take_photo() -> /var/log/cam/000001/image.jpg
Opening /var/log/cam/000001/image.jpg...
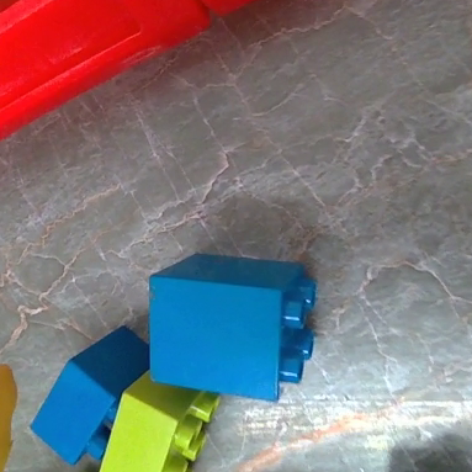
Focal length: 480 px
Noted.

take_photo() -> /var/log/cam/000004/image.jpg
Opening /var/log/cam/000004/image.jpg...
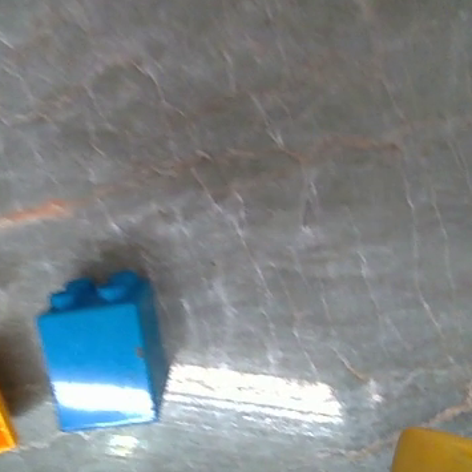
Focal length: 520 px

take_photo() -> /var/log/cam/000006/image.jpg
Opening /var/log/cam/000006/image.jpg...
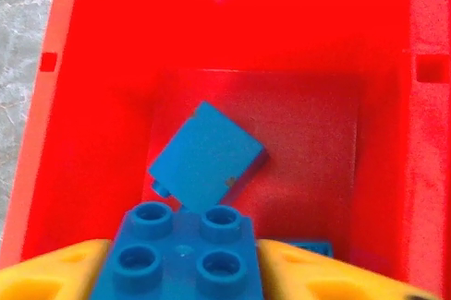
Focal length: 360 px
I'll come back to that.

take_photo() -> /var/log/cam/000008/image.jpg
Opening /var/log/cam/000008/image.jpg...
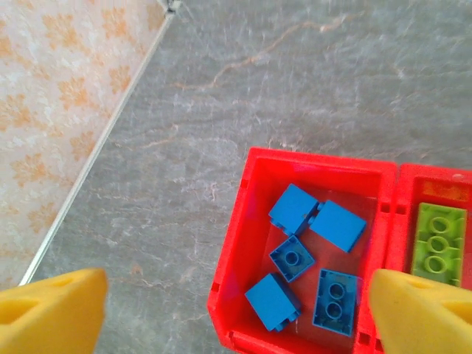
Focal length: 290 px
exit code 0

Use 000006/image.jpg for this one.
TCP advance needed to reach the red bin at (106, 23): 6.7 cm
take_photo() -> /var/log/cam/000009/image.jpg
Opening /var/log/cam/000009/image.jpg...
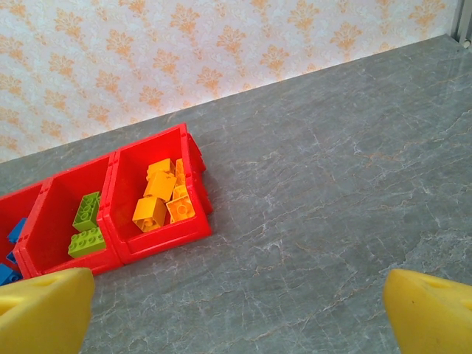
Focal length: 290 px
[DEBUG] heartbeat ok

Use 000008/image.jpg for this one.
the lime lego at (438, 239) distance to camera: 22.8 cm
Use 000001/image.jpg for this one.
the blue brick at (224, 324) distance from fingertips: 3.8 cm
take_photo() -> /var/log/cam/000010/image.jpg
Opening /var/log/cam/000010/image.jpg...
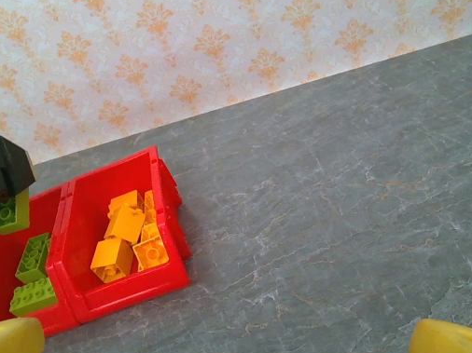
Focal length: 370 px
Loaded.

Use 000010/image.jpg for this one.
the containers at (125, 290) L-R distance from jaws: left by 10.0 cm
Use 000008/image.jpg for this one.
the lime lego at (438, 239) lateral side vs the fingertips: right
